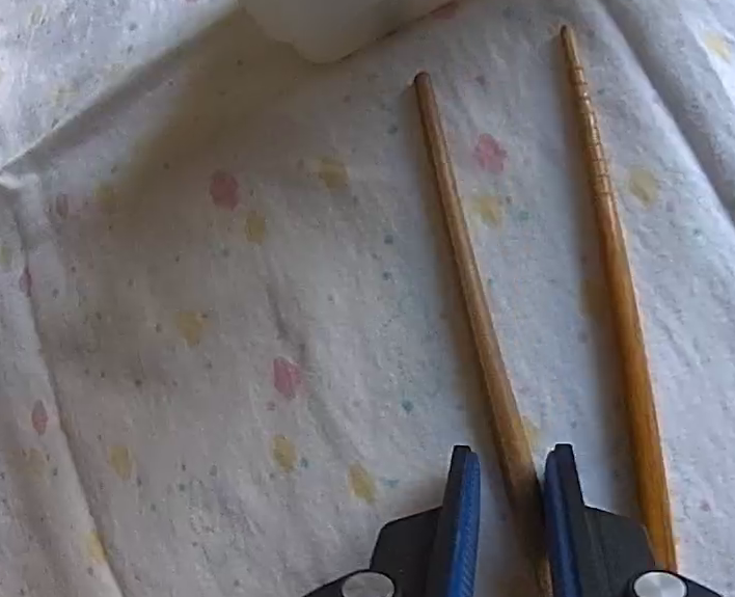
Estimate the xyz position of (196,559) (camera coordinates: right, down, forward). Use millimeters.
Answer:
(-45, 64, 147)

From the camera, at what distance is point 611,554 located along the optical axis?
0.083 metres

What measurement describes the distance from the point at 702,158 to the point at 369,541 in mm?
111

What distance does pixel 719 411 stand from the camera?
11.4 centimetres

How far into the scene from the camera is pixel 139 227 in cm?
16.5

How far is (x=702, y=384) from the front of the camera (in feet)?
0.382

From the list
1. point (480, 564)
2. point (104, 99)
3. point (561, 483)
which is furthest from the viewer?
point (104, 99)

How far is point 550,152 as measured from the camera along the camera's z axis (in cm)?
13.3

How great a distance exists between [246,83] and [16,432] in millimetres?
123

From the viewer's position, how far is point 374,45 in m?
0.150

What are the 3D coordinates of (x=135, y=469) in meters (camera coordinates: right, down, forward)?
(-0.062, 0.043, 0.156)

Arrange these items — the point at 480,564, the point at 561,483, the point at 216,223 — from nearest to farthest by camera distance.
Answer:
the point at 561,483, the point at 480,564, the point at 216,223

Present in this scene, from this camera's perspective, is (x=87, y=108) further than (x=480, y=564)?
Yes

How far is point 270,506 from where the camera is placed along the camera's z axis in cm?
14.3

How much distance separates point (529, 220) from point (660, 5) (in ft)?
0.204

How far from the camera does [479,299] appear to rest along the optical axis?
133 millimetres

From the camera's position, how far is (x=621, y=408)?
0.396 ft

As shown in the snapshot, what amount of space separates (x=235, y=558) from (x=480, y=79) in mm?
127

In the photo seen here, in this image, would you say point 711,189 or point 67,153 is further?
point 67,153

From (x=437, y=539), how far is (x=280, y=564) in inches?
2.44

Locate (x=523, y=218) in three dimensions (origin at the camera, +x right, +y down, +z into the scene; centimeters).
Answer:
(3.3, -1.7, 13.3)

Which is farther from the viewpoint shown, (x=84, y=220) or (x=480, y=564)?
(x=84, y=220)

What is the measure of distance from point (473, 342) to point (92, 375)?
0.104 m
